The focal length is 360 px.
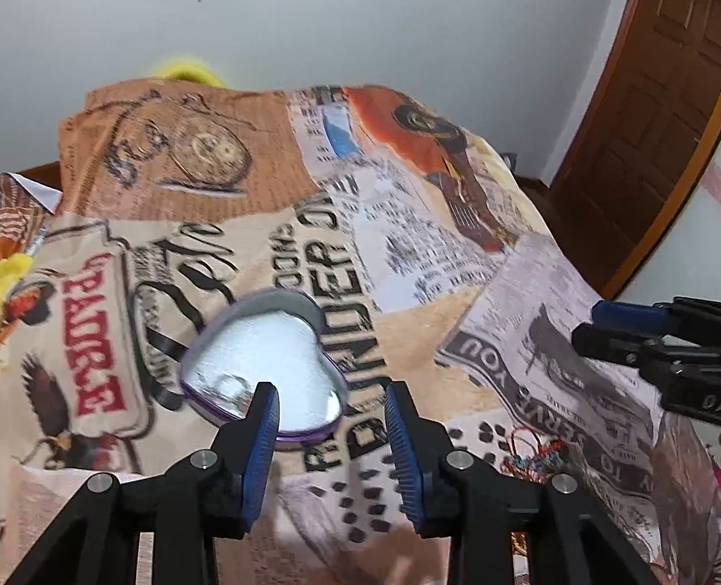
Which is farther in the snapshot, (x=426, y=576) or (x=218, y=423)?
(x=218, y=423)

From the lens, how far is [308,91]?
698 millimetres

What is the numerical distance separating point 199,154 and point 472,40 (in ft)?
4.681

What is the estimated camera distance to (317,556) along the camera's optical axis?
15.1 centimetres

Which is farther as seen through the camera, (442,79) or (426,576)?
(442,79)

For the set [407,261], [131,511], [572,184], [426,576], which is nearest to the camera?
[131,511]

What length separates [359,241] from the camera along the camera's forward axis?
33.2 cm

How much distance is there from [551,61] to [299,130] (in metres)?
1.669

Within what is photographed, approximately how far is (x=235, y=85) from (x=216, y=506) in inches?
54.81

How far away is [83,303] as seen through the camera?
0.661ft

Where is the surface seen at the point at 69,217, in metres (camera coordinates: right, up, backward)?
(-0.340, 0.093, -0.308)

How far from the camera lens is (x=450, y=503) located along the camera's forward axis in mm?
68

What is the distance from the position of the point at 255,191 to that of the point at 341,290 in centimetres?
26.5

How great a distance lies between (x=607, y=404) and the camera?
0.242m

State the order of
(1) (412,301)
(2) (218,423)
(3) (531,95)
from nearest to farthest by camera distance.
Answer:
(2) (218,423) < (1) (412,301) < (3) (531,95)

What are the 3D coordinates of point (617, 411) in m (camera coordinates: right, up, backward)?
(0.224, -0.099, -0.234)

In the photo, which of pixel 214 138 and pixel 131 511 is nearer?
pixel 131 511

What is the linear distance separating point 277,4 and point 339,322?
1.248 metres

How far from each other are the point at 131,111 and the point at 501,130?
180.9cm

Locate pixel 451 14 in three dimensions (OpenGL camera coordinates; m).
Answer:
(0.406, 1.163, -1.116)

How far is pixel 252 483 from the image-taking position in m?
0.074

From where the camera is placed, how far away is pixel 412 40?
1181mm

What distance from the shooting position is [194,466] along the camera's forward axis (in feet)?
0.229
